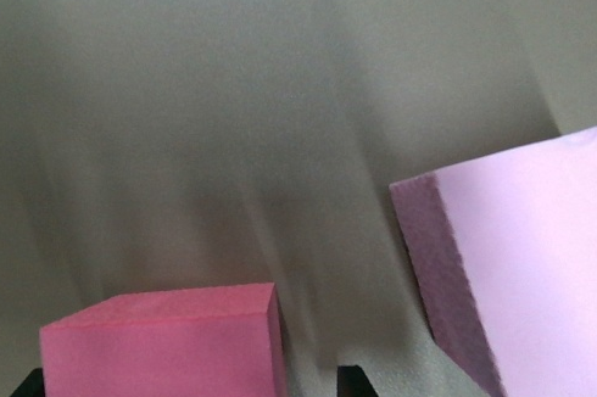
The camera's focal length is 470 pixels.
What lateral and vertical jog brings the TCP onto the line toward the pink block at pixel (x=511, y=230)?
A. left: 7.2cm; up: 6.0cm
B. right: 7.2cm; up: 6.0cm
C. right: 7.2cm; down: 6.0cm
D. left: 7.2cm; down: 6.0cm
B
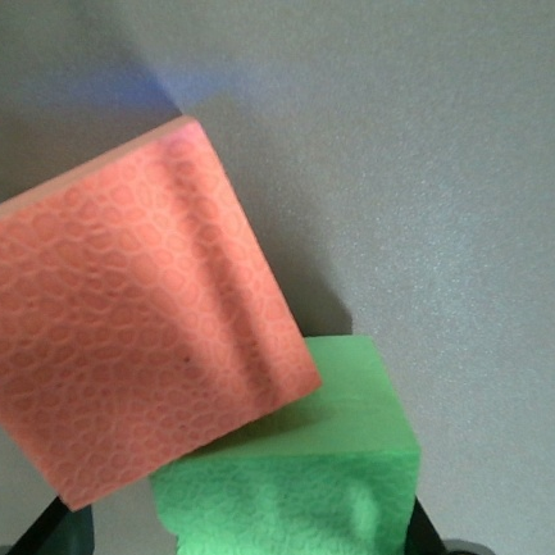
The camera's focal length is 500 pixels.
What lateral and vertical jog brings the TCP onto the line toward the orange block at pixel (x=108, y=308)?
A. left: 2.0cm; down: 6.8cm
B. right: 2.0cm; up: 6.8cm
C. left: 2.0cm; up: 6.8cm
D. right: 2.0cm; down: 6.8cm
C
